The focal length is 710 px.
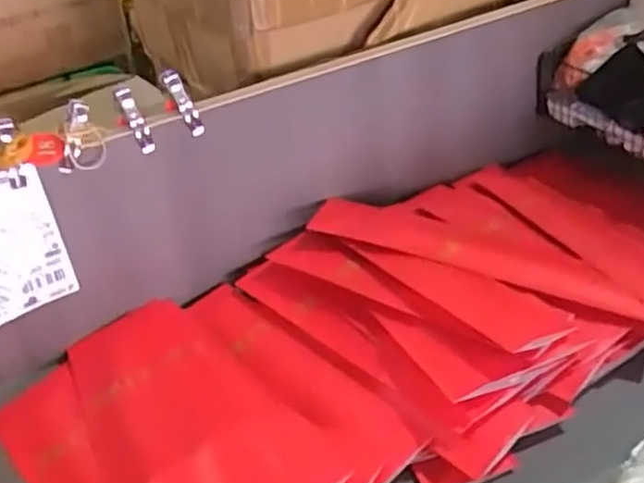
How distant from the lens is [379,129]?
0.754 metres

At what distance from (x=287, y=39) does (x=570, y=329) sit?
39.2 cm

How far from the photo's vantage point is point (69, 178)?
1.939 feet

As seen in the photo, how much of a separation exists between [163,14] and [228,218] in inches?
11.83

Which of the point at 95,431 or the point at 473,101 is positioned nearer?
the point at 95,431

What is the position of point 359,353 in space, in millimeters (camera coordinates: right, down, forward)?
(32, 95, 601)

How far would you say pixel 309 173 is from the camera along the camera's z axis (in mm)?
733

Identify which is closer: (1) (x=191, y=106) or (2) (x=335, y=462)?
(2) (x=335, y=462)

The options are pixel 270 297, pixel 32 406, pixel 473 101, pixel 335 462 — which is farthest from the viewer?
pixel 473 101

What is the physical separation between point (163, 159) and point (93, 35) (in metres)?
0.649

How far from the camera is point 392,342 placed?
1.955 feet

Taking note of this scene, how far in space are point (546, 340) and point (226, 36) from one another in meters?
0.422

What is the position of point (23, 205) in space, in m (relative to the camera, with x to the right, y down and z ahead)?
(-0.244, -0.029, 0.583)

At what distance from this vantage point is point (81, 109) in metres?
0.570

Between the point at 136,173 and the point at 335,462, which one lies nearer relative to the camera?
the point at 335,462

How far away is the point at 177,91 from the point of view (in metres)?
0.607

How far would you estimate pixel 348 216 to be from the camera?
2.414 feet

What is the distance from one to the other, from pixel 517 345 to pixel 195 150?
329mm

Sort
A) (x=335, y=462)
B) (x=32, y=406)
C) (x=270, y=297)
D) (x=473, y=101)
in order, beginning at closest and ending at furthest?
(x=335, y=462), (x=32, y=406), (x=270, y=297), (x=473, y=101)

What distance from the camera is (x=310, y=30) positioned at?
715mm

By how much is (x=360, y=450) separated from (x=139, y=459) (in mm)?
166

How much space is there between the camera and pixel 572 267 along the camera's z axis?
2.145 feet

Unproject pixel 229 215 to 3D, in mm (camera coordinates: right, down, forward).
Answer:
(-90, -26, 700)
